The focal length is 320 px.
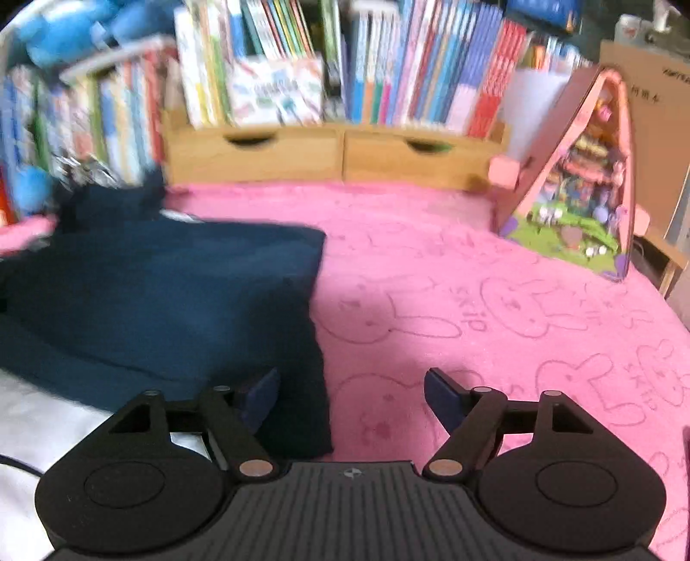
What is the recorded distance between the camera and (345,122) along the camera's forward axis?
38.3 centimetres

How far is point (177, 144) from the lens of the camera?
14.00 inches

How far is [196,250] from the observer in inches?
9.45

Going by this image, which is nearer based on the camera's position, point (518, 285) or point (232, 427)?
point (232, 427)

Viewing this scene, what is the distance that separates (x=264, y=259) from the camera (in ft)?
0.774

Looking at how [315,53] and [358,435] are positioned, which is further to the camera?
[315,53]

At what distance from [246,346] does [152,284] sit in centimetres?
9.2

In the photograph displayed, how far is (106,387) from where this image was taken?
5.43 inches

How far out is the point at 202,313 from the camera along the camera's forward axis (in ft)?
0.609

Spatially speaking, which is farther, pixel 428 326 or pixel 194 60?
pixel 194 60

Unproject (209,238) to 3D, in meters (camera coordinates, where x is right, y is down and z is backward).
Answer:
(-0.120, -0.051, -0.254)

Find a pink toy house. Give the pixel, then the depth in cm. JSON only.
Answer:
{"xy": [578, 181], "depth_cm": 26.9}

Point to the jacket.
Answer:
[173, 294]

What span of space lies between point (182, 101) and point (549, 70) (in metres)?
0.523

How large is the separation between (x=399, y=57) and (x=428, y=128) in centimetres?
11.3

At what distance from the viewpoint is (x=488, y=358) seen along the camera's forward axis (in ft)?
0.655

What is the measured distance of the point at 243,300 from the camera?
198 millimetres

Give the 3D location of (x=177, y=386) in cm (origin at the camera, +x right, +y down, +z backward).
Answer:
(-9.1, 4.6, -14.7)

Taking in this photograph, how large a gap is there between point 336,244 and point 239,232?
89 millimetres
